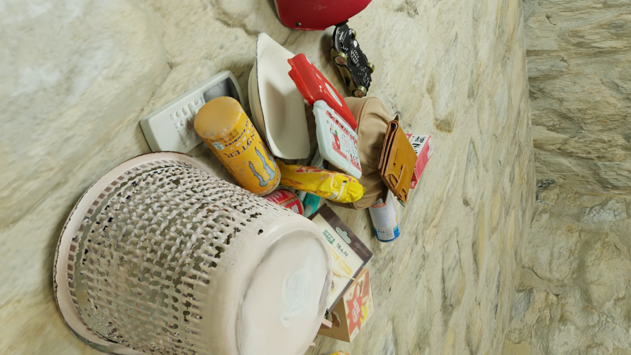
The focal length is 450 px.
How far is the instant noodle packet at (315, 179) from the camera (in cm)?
65.7
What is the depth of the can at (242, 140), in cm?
56.1
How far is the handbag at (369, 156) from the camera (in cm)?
82.8
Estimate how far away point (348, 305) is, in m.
0.762
